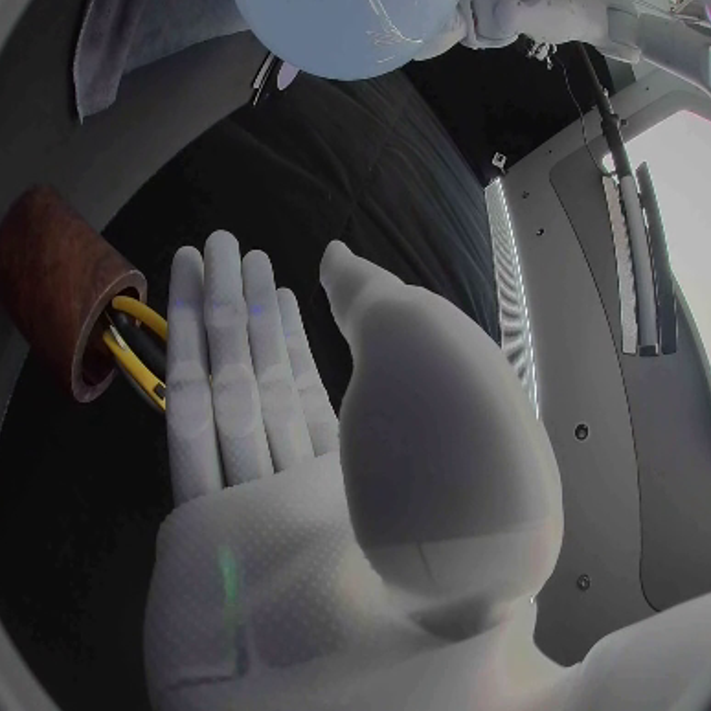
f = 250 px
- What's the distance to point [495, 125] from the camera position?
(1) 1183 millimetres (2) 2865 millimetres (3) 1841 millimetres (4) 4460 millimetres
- 3
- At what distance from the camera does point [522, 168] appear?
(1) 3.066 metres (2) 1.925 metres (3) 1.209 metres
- 2
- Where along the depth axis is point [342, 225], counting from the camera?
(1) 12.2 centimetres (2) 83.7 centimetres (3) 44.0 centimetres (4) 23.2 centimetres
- 2
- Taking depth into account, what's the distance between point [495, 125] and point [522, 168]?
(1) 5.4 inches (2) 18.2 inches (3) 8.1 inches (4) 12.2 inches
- 2
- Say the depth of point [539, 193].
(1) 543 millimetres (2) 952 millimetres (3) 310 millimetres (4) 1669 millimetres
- 4
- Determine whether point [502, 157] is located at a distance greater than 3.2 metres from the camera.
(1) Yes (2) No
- 2
